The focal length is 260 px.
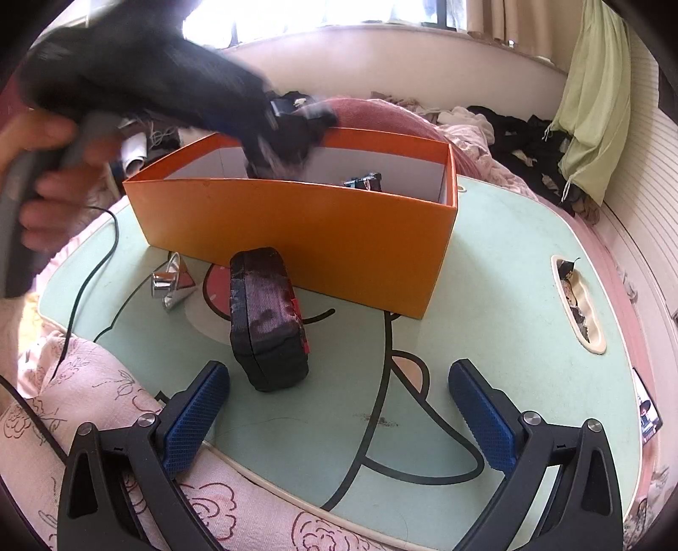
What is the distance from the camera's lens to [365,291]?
138mm

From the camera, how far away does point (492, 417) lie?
2.67 inches

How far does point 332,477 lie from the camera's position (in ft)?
0.278

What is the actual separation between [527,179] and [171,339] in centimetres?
116.4

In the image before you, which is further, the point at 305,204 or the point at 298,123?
the point at 298,123

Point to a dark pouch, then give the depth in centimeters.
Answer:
(267, 318), 9.1 centimeters

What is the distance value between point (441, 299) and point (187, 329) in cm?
15.2

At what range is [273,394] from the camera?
0.362ft

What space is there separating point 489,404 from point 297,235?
111 mm

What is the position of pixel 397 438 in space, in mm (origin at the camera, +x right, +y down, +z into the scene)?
(25, 63, 96)

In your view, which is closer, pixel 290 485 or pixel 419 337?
pixel 290 485

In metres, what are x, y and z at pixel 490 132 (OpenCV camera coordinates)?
(0.619, -0.632, 0.794)

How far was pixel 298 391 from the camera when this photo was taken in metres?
0.112

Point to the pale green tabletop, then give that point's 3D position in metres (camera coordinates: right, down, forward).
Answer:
(509, 305), at (0.111, 0.012, 0.144)

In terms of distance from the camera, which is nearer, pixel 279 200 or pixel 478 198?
pixel 279 200

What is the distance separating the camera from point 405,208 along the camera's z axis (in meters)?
0.099

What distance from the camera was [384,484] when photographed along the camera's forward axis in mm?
81

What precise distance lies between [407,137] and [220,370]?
20.8 centimetres

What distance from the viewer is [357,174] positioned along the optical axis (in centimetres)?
22.0
